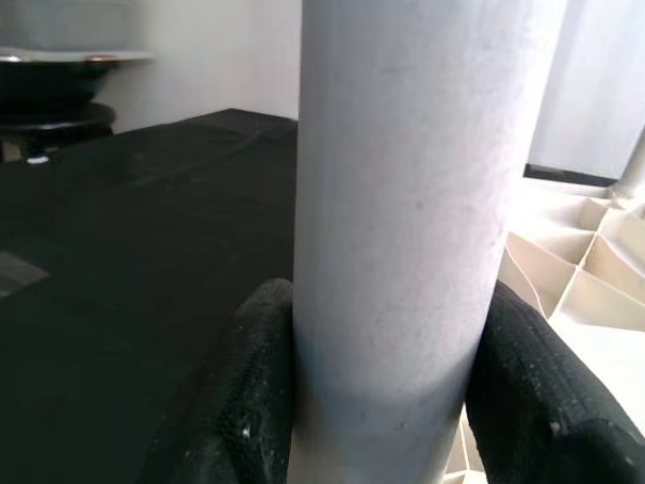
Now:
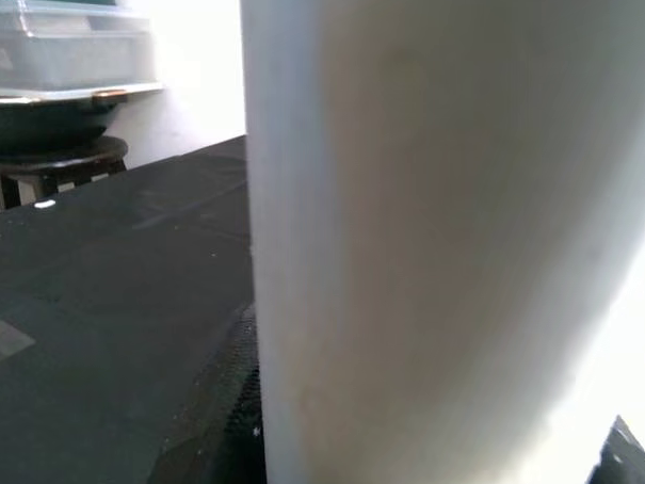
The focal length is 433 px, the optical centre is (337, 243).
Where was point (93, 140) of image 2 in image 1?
[81, 105]
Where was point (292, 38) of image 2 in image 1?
out of view
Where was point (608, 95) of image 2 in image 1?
out of view
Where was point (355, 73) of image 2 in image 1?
out of view
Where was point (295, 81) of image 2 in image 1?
out of view
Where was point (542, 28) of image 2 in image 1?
out of view
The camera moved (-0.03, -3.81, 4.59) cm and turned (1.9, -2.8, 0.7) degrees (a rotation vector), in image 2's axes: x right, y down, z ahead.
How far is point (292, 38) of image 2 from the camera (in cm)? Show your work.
Same point in image 1: out of view, so can't triangulate
Depth ≈ 4.7 cm
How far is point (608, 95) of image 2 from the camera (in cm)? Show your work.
Same point in image 1: out of view, so can't triangulate
Depth ≈ 4.4 cm
